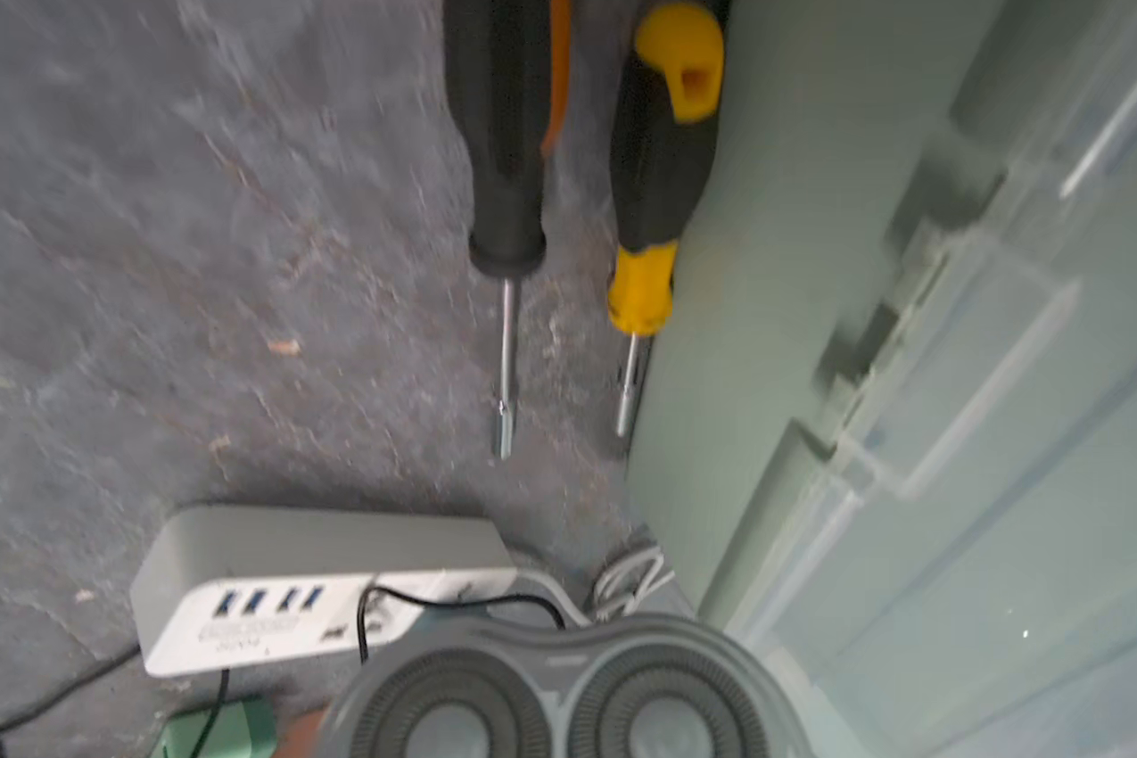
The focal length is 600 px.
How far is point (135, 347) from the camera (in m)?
0.161
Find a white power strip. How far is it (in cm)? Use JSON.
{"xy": [251, 580], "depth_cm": 20.0}
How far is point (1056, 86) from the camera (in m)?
0.106
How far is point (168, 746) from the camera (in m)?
0.274
